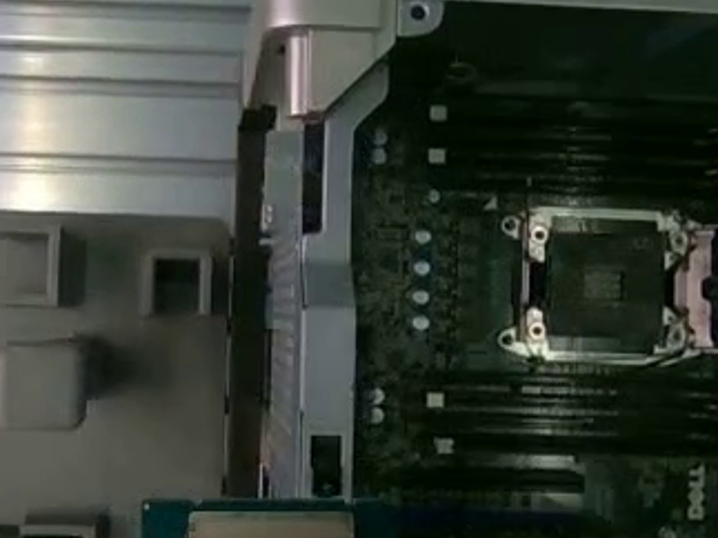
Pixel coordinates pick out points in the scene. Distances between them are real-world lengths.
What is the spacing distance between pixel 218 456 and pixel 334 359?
0.176m

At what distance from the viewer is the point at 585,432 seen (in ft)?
1.473

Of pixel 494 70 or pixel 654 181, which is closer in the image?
pixel 494 70

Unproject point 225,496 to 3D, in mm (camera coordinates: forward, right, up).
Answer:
(424, -65, -111)

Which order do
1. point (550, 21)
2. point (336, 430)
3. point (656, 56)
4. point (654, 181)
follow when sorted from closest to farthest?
point (336, 430) < point (550, 21) < point (656, 56) < point (654, 181)

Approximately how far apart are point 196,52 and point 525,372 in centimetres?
22.8

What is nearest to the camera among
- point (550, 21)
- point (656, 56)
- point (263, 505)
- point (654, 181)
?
point (263, 505)

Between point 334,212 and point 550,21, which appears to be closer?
point 334,212

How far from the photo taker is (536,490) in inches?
17.45

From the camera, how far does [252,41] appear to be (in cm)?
33.2

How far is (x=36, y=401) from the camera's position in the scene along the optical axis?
282 millimetres

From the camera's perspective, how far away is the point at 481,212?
0.446 meters

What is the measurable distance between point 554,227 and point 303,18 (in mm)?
211

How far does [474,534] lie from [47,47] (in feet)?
1.051

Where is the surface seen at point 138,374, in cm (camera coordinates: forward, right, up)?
(42.3, -10.8, -5.2)

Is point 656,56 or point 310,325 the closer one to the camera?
point 310,325

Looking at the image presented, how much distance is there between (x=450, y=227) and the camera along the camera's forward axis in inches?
17.41

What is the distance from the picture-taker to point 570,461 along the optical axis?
44.7cm

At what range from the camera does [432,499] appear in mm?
434

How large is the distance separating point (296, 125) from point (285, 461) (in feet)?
0.385

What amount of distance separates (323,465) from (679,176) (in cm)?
27.3

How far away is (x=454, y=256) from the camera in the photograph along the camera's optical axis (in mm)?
441

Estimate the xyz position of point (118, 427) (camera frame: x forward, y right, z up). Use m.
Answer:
(0.420, -0.117, -0.078)
